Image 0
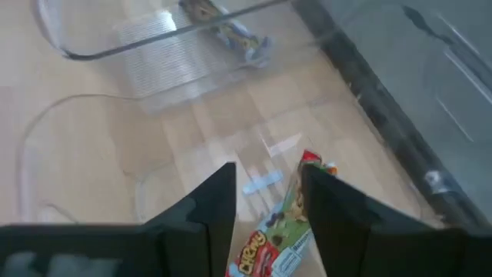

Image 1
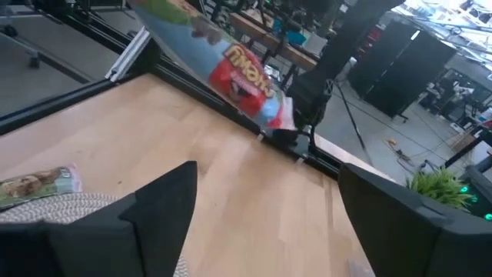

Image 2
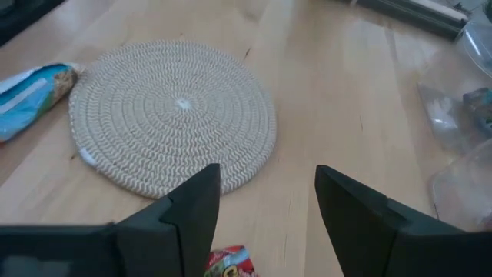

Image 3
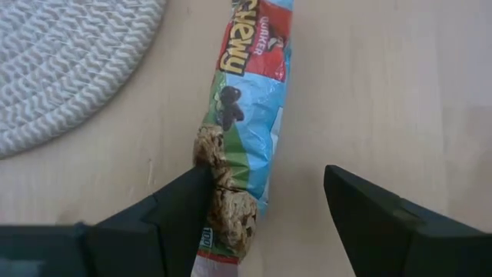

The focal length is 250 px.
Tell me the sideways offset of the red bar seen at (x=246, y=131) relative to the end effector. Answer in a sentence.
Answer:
I need to move sideways to line up with the red bar seen at (x=246, y=131), and the move is 0.010 m to the left.
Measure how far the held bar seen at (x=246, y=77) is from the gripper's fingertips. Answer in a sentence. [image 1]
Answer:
Distance from the claw tips to the held bar seen at (x=246, y=77) is estimated at 0.054 m.
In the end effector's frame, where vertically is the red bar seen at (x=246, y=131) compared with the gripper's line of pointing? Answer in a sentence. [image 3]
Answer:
The tool-frame vertical offset from the gripper line to the red bar seen at (x=246, y=131) comes out to 0.025 m up.
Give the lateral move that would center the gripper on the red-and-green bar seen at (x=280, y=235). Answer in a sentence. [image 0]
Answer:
The lateral offset of the red-and-green bar seen at (x=280, y=235) from the gripper fingertips is 0.015 m to the right.
